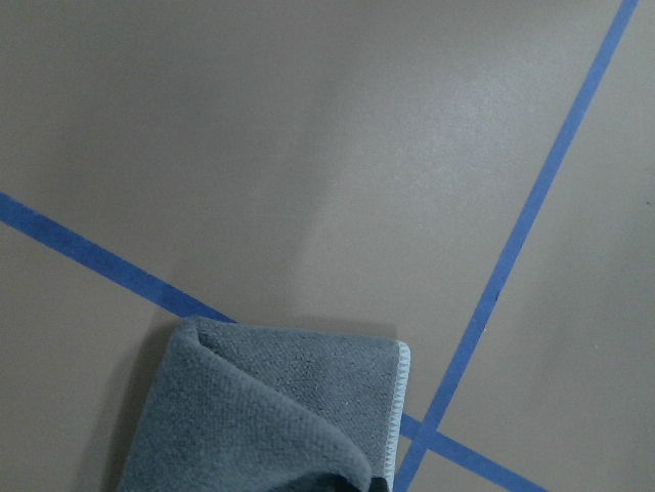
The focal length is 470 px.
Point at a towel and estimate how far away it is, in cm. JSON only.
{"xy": [256, 409], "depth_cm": 18.7}
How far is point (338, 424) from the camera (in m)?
0.212
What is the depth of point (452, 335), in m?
0.254
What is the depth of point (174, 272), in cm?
21.4
